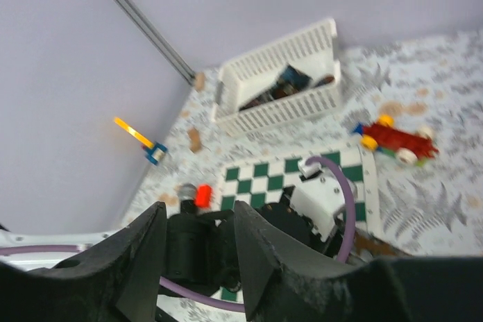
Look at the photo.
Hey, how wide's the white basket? 30.2 cm
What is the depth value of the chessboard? 66.6 cm
